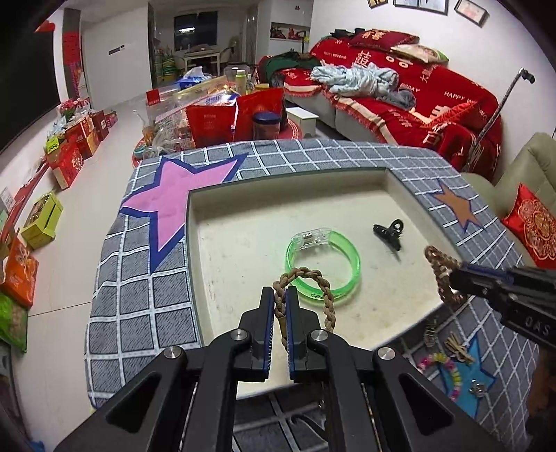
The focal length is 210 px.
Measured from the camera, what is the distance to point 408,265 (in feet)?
0.722

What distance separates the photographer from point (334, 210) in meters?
0.267

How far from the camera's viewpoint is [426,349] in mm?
158

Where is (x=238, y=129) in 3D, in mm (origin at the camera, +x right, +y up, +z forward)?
(-130, 338, 596)

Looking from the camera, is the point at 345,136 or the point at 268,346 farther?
the point at 345,136

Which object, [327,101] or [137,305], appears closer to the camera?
[137,305]

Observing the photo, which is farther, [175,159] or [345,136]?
[345,136]

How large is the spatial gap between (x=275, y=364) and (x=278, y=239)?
129mm

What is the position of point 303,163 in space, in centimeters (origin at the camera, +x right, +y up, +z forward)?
(3.9, 12.5, 34.6)

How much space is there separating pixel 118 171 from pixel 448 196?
1.918 meters

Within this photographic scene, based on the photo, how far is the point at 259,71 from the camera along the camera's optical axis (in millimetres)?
2126

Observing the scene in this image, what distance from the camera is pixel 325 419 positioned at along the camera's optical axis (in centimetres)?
12.2

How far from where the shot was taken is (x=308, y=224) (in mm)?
248

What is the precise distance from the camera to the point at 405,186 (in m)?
0.271

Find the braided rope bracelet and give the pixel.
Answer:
(313, 278)

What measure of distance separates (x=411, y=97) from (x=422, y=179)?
1417mm

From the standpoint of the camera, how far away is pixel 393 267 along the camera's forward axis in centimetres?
21.6

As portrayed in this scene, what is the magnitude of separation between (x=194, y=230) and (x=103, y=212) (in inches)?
50.41
